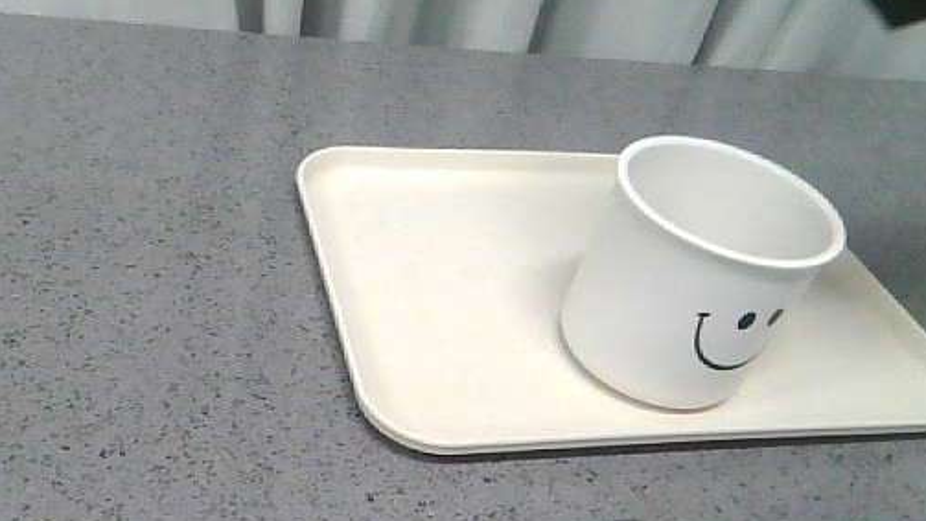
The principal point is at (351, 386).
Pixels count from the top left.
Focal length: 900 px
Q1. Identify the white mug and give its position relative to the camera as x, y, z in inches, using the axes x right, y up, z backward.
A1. [4.9, 0.9, -14.3]

